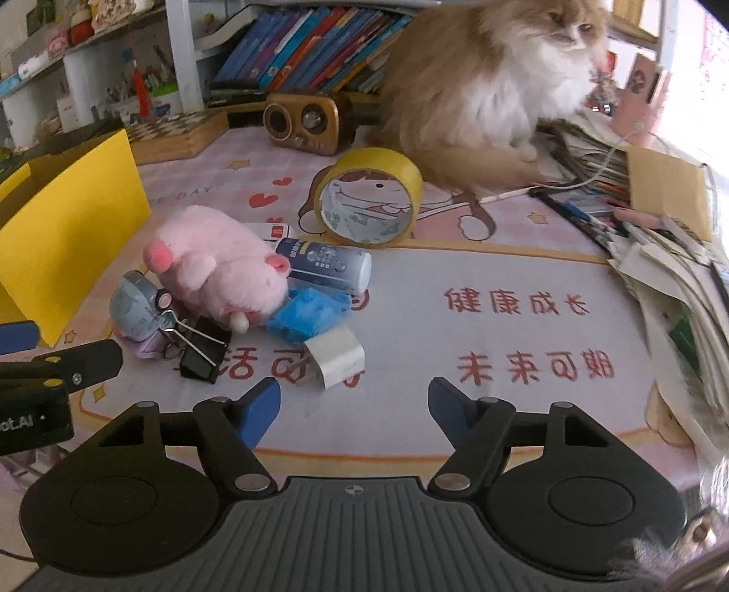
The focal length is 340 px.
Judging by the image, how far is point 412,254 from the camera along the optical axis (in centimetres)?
29.6

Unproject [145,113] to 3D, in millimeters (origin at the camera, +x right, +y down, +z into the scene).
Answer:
(-447, -412, 555)

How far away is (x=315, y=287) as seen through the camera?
23.6cm

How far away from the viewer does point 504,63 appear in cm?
31.1

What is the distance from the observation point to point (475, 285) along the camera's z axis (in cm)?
26.9

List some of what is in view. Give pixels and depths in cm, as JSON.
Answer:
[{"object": "pink plush toy", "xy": [219, 269], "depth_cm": 20.5}, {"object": "yellow tape roll", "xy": [369, 198], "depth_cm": 36.4}, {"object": "cylindrical tube", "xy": [326, 264], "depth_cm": 24.4}, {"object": "white charger block", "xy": [335, 358], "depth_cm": 19.4}]

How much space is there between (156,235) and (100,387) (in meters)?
0.124

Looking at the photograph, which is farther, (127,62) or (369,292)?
(127,62)

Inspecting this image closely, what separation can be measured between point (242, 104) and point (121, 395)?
577 mm

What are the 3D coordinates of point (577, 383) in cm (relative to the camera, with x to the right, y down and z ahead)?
(16.3, 5.8, 20.2)

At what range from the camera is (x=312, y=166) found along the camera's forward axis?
422mm

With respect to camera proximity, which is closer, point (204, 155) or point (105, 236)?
point (105, 236)

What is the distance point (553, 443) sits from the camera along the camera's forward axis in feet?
0.210

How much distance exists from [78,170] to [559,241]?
0.495 meters

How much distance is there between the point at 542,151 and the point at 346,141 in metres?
0.332

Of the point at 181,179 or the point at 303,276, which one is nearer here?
the point at 303,276

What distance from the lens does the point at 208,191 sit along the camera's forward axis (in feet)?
1.277

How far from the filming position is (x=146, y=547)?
35 millimetres
